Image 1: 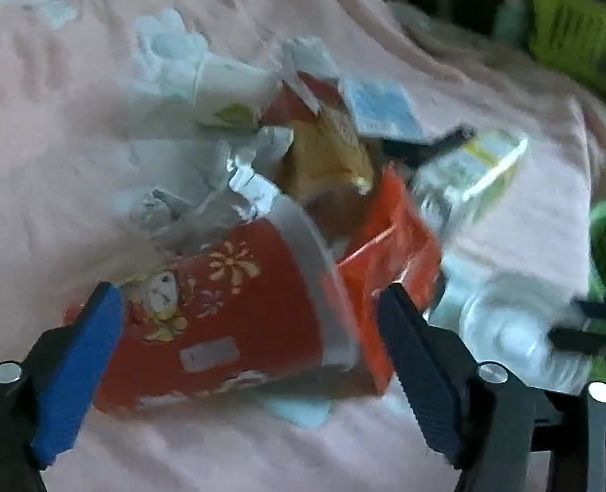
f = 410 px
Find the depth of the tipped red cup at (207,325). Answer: 16 cm
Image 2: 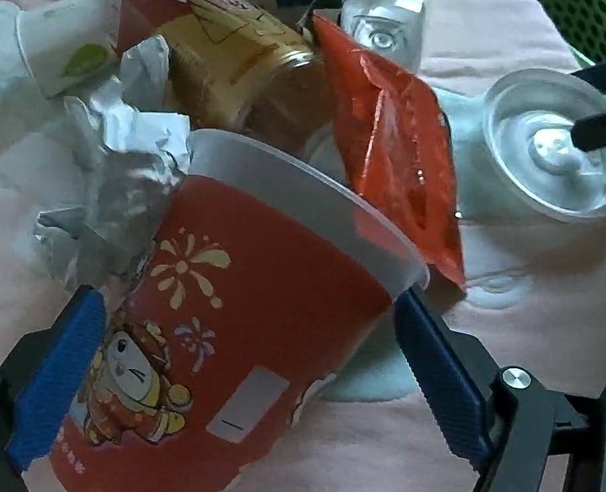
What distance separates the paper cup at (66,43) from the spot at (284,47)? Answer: 16 cm
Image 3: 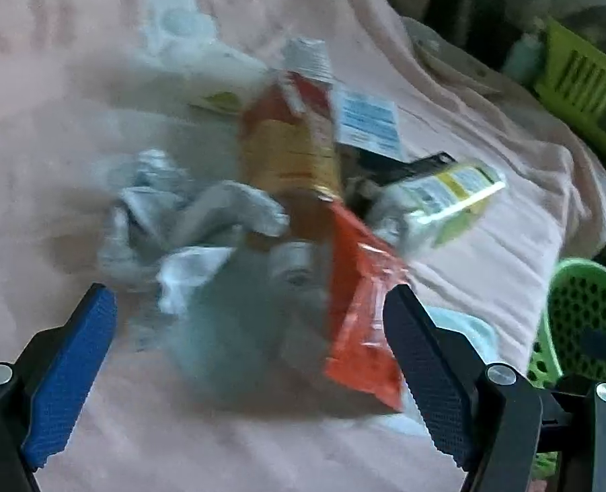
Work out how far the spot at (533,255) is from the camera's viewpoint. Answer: 37 cm
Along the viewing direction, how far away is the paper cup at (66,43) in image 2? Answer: 21 cm
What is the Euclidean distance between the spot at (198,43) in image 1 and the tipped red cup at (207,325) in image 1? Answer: 39 cm
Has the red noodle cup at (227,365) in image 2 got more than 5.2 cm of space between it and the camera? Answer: yes
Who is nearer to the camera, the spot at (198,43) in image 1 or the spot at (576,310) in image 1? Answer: the spot at (576,310) in image 1
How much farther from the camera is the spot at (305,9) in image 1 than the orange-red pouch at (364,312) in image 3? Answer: 28 cm
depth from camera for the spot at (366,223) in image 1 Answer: 21 cm
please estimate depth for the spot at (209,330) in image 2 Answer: 10 cm
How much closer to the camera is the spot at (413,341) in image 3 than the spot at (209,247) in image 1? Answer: 8 cm
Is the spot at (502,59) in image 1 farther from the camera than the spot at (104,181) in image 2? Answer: yes
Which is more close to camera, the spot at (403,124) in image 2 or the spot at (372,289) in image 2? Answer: the spot at (372,289) in image 2
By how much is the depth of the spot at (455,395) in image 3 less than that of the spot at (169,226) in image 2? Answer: 4 cm
